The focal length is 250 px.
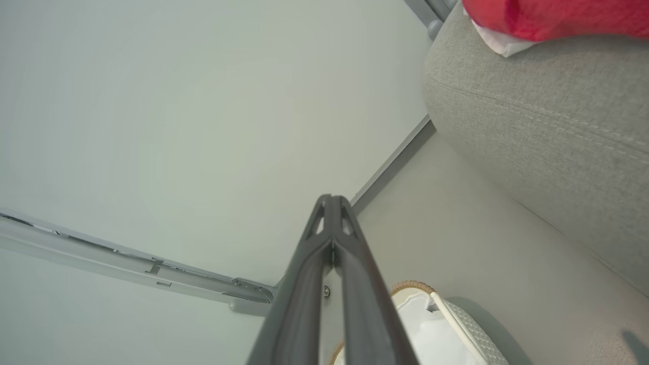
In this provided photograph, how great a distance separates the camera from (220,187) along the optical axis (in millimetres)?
685

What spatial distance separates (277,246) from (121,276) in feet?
1.41

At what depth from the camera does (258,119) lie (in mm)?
606

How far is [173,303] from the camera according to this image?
0.67 metres

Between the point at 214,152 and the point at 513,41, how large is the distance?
0.61 metres

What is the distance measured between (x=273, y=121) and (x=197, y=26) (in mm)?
241

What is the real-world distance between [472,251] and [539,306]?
138 millimetres

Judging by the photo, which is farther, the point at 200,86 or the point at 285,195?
the point at 285,195

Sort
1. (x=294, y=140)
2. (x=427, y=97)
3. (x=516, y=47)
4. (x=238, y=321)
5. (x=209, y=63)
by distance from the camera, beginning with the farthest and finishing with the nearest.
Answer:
(x=238, y=321) > (x=294, y=140) > (x=209, y=63) > (x=427, y=97) > (x=516, y=47)

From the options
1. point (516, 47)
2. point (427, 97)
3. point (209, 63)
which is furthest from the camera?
point (209, 63)

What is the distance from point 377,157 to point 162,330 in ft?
2.37

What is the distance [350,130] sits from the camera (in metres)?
0.66

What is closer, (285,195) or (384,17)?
(384,17)

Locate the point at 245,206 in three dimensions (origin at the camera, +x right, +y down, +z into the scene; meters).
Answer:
(-0.231, 0.073, 0.732)

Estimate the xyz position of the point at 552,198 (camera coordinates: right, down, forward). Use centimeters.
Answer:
(20.3, 1.5, 21.4)

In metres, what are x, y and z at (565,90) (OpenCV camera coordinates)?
(0.171, -0.064, 0.169)

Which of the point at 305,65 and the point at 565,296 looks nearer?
the point at 565,296

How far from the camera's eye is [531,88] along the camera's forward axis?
0.19m

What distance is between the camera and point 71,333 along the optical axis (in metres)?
0.50

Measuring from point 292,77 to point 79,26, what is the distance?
0.41 meters

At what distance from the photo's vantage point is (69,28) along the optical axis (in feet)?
1.44

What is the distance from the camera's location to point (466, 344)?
0.29 metres

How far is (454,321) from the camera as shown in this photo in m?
0.32
